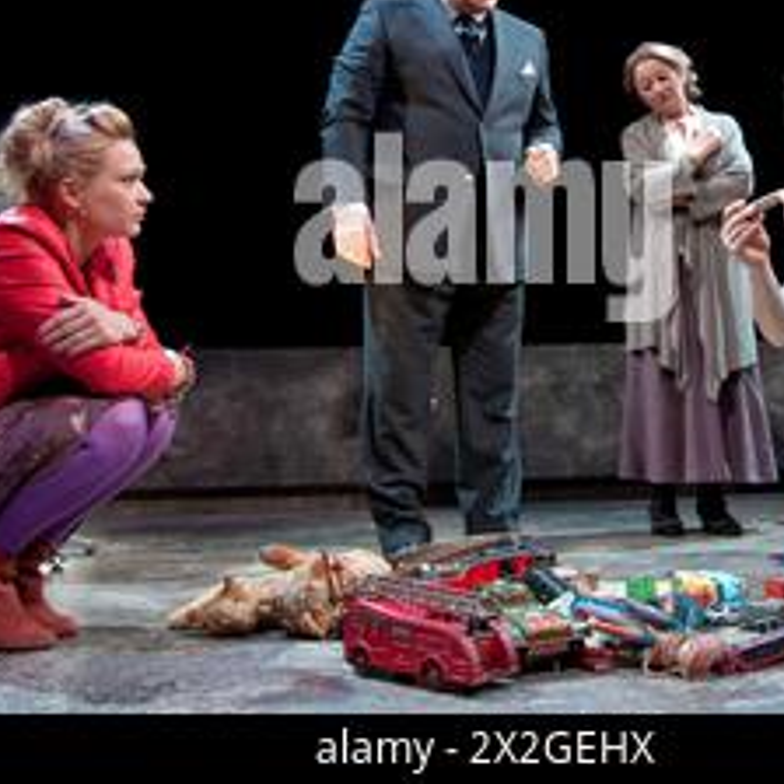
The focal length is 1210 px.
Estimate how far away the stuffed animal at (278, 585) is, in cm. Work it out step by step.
Edges: (168, 624), (390, 567)
True size: about 39.3 cm
Size in pixels = sqrt((390 - 168)^2 + (624 - 567)^2) = 229 px
Distance from the camera = focal length * true size / size in pixels = 1210 * 39.3 / 229 = 207.7 cm
